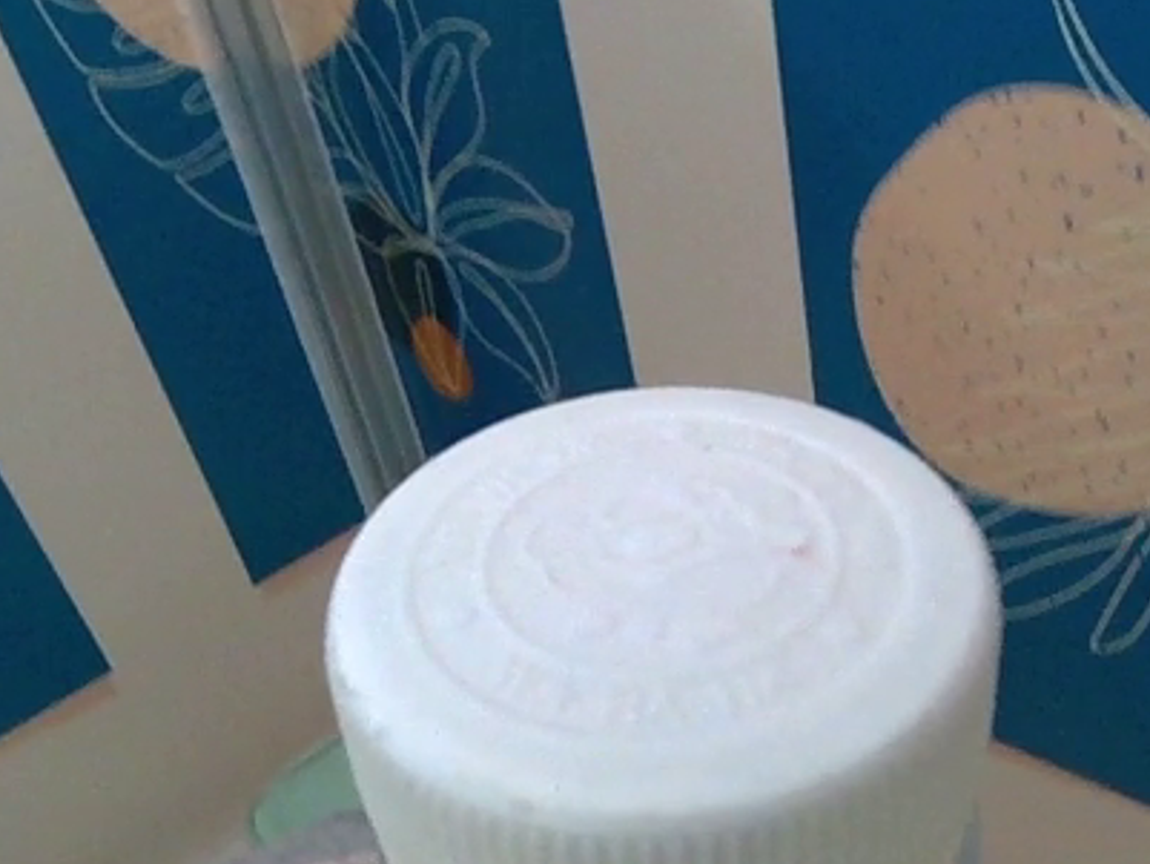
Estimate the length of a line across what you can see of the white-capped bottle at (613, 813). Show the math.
Physical span ≈ 3.6 cm
Endpoints: (368, 813), (973, 813)
Span in the image = 973 - 368 = 605 px
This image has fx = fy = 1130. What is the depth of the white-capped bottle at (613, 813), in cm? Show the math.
Depth = focal length × physical span / span in the image = 1130 × 3.6 / 605 = 6.7 cm
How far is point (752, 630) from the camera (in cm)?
6.4
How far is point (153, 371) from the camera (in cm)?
70.7
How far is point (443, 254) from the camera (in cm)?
68.3
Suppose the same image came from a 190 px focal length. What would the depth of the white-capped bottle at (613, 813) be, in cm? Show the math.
Depth = focal length × physical span / span in the image = 190 × 3.6 / 605 = 1.1 cm
